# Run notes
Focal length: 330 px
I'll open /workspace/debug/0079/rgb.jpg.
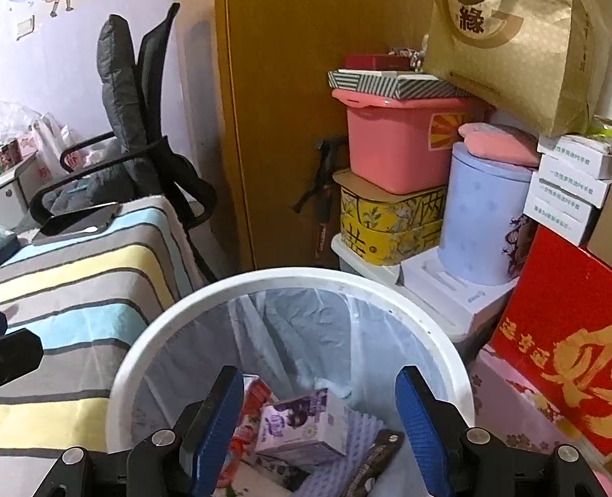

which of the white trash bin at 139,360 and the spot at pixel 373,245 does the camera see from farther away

the spot at pixel 373,245

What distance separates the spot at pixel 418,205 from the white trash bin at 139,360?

60.6 centimeters

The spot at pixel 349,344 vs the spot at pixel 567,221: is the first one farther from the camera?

no

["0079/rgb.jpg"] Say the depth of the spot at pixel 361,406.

28.5 centimeters

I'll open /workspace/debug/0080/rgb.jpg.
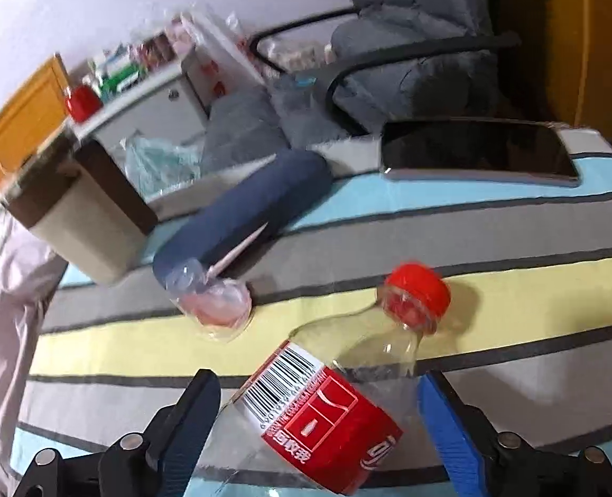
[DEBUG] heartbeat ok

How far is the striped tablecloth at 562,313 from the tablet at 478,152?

13.0 centimeters

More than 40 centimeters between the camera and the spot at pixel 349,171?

no

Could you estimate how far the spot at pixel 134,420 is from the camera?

15.3 centimeters

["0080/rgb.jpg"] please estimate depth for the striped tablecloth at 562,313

12.0 centimeters

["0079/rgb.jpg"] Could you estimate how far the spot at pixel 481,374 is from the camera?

59.7 centimeters

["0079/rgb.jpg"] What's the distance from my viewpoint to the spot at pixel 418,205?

66.0 centimeters

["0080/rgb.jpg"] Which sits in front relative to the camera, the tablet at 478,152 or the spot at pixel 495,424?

the spot at pixel 495,424

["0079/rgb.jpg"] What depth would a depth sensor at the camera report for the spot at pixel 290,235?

80.7 centimeters

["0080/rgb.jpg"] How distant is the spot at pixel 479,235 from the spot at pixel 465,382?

8.5 centimeters

